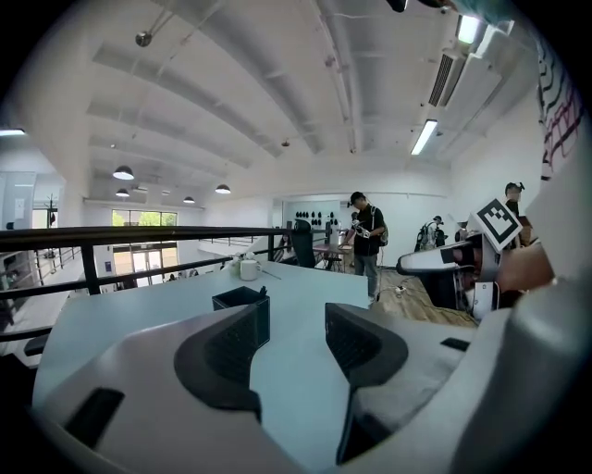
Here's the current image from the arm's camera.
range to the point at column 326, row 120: 2.97 m
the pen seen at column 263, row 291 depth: 0.29 m
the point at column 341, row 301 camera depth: 0.52 m
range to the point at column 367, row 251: 2.01 m
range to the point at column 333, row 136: 3.57 m
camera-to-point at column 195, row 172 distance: 4.81 m
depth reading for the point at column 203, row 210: 6.68 m
